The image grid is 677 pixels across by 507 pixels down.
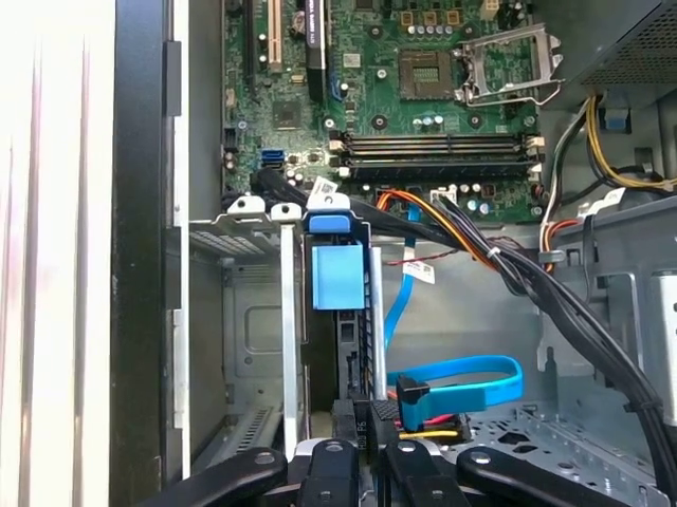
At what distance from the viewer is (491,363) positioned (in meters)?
0.19

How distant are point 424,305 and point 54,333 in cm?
28.8

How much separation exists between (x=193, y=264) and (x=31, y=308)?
17.2 cm

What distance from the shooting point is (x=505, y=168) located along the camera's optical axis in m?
0.30

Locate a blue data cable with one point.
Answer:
(467, 385)

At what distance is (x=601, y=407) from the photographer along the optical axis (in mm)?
268

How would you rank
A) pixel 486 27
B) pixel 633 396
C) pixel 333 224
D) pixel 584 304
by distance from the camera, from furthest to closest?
pixel 486 27
pixel 584 304
pixel 633 396
pixel 333 224

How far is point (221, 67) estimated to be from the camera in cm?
32.3

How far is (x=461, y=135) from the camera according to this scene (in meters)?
0.32

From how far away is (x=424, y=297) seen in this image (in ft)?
1.08

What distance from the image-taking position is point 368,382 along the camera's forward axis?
0.588 ft

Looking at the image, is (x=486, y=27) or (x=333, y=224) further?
(x=486, y=27)

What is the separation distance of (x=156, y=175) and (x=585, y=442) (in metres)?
0.29

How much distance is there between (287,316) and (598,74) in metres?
0.28

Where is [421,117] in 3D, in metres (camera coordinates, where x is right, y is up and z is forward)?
(0.066, 0.110, 0.325)

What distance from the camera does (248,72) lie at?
0.32 m

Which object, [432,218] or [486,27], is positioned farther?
[486,27]

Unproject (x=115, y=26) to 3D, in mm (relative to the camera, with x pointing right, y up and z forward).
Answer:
(-86, 91, 161)

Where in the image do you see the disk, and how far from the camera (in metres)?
(339, 277), 0.173 metres
